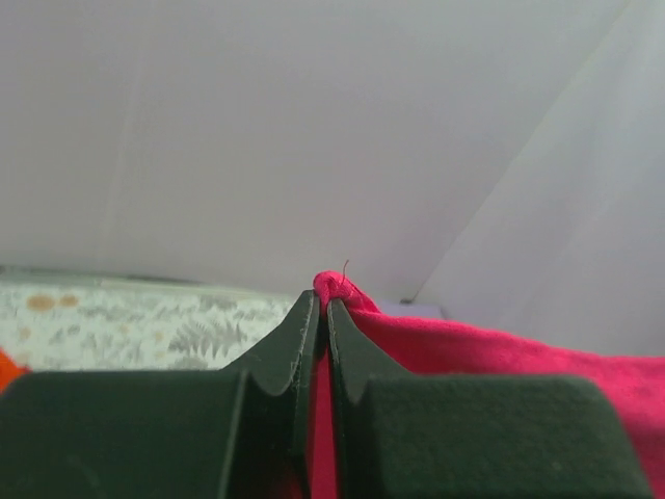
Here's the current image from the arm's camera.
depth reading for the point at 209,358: 0.72 m
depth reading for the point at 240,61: 0.64 m
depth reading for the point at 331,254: 0.97 m
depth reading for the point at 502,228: 0.98 m
